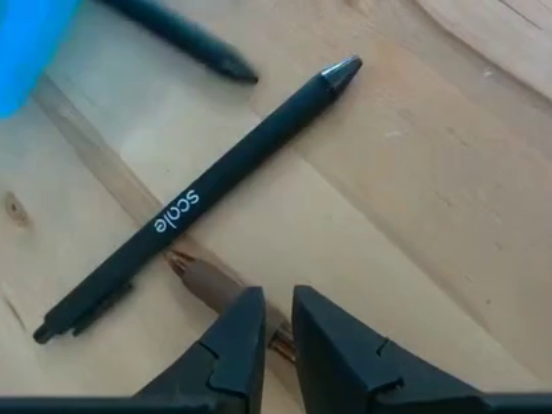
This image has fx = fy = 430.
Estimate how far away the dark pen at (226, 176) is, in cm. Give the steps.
Real span ≈ 14.8 cm
Opposite edges: (42, 343), (358, 58)
Apparent span = sqrt((358 - 42)^2 + (343 - 58)^2) = 426 px
Distance = focal length * real span / apparent span = 430 * 14.8 / 426 = 14.9 cm
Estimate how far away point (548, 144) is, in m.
0.113
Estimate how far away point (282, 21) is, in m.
0.138
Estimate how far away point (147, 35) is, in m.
0.155
